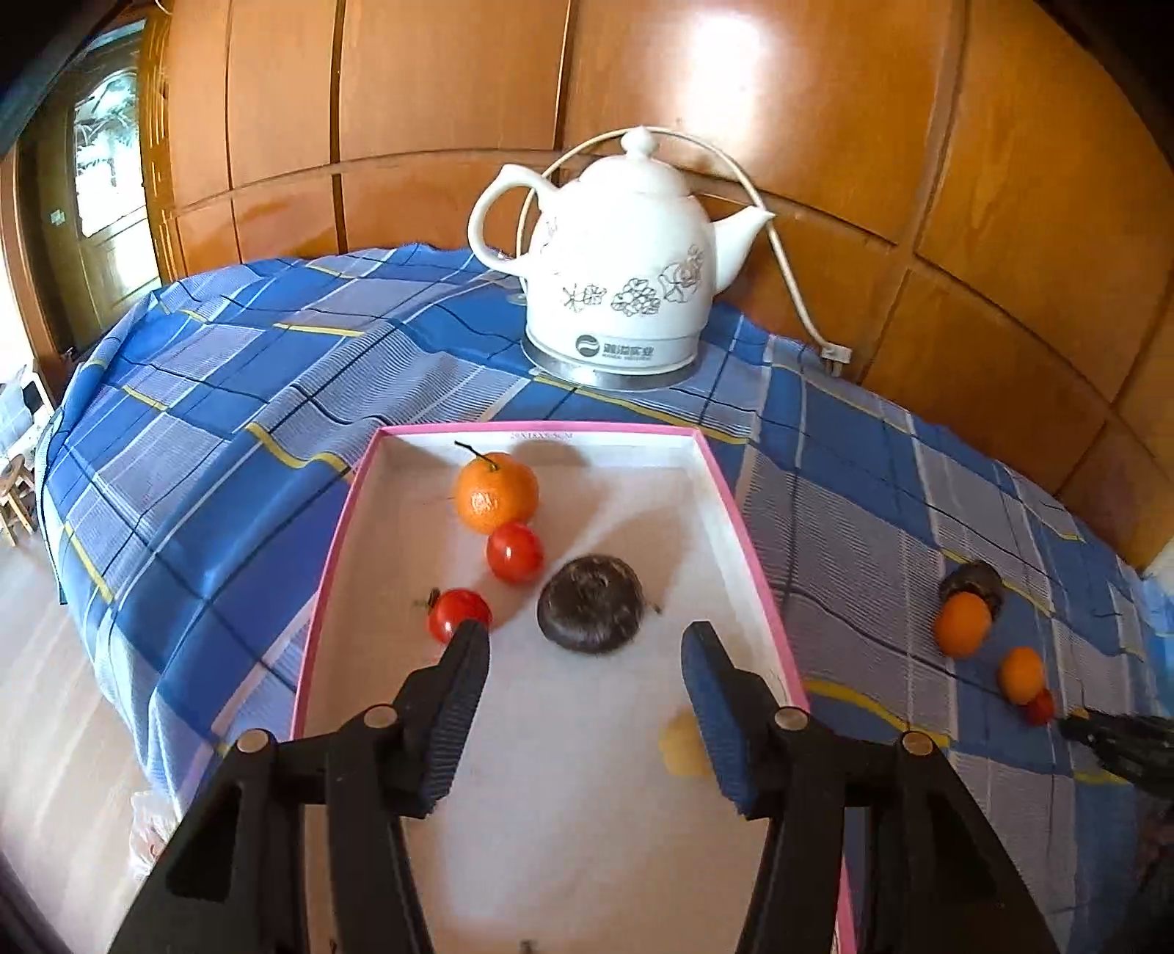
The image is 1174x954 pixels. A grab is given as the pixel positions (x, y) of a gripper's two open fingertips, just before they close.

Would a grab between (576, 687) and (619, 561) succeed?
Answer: Yes

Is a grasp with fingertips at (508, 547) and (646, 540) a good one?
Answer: No

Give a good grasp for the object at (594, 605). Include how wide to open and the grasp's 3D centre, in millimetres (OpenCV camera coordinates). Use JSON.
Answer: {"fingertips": [[563, 708], [613, 542]], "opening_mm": 87, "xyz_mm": [3, 46, 191]}

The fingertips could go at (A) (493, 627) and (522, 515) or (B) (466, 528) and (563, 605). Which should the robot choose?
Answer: A

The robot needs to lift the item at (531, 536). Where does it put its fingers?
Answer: [[468, 578], [558, 556]]

